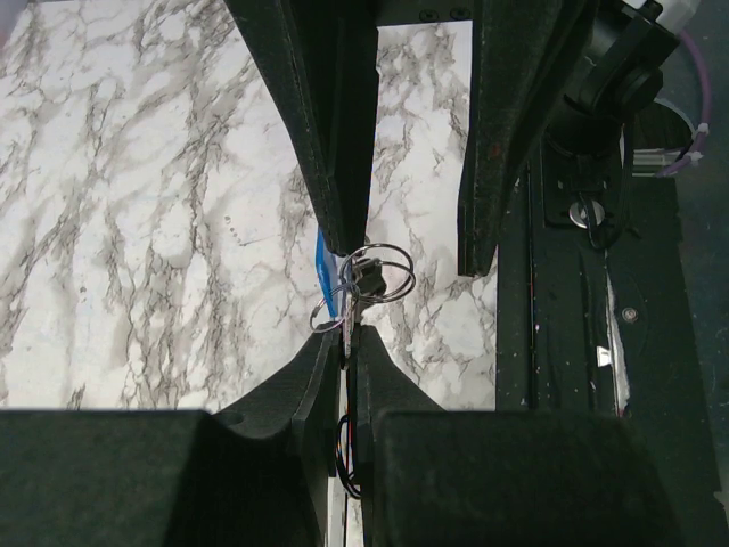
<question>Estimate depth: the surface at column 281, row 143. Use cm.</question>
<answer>49.6 centimeters</answer>
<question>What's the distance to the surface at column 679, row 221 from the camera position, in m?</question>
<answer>0.392 meters</answer>
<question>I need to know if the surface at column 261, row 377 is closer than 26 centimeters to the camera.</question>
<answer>No</answer>
